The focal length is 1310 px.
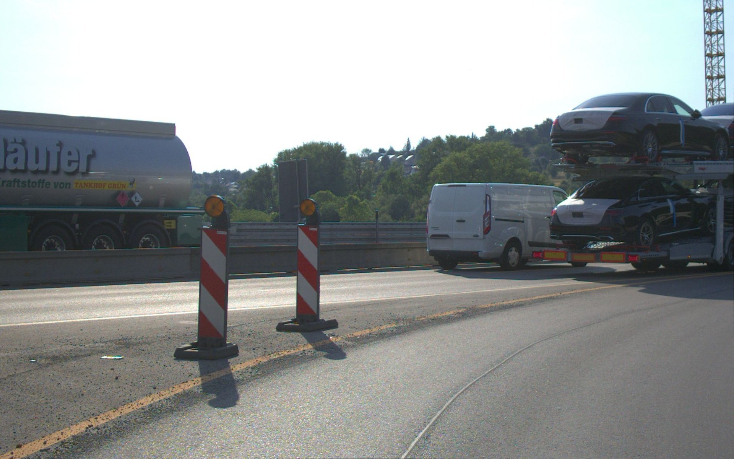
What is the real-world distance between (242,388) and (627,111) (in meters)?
17.6

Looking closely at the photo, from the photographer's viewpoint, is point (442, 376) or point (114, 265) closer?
point (442, 376)

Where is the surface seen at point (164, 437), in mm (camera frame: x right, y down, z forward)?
(-1271, 1338, 8319)

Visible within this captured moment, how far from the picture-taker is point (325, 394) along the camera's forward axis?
33.6 feet

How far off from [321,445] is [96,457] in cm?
138

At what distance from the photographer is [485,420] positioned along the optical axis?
29.9 ft

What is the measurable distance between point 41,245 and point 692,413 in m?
20.4

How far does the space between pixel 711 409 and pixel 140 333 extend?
23.0 feet

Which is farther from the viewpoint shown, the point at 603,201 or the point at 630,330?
the point at 603,201

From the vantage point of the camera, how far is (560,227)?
26.8 m

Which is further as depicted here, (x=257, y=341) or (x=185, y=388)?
(x=257, y=341)

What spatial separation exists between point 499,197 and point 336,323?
14229 millimetres

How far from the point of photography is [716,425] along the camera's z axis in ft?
29.6

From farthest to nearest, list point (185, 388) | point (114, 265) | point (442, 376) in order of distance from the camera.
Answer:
point (114, 265) > point (442, 376) > point (185, 388)

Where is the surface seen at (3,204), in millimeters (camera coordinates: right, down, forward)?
(-7553, -428, 27382)

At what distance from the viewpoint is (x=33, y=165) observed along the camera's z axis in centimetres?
2769

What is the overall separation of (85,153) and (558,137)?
10.3 m

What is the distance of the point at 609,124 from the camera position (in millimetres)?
26231

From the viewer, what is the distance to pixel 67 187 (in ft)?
92.8

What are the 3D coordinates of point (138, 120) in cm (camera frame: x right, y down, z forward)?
(-523, -241, 3035)

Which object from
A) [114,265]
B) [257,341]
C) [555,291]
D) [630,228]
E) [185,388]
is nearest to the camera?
[185,388]

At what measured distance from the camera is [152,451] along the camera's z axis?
314 inches

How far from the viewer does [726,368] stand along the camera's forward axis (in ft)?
39.5
